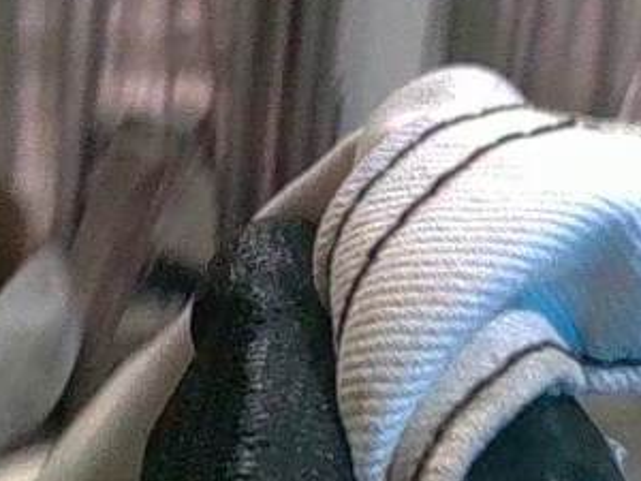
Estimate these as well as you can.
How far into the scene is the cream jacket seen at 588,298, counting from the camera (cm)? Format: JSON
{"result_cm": 7.1}
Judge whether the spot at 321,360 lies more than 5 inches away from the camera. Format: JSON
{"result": false}
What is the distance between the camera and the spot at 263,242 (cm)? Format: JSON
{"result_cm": 8.3}
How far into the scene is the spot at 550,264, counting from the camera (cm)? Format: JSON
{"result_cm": 6.9}
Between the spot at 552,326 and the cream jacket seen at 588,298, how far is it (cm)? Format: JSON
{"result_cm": 0.4}
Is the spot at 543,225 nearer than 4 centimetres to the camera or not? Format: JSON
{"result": false}
